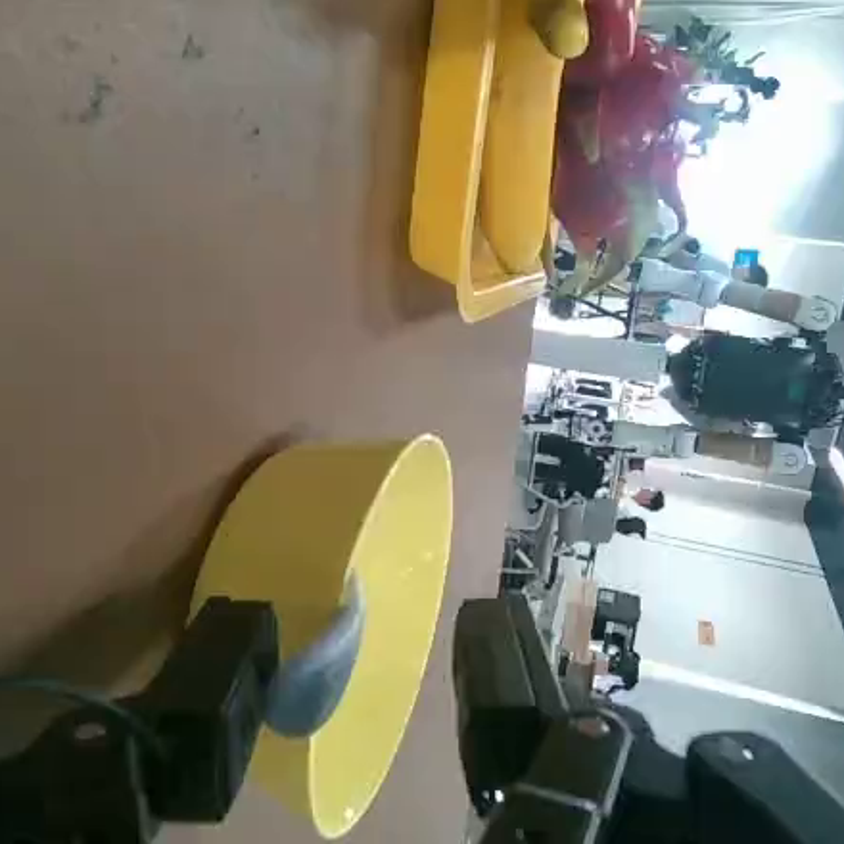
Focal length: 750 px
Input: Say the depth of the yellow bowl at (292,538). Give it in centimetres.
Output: 18.8 centimetres
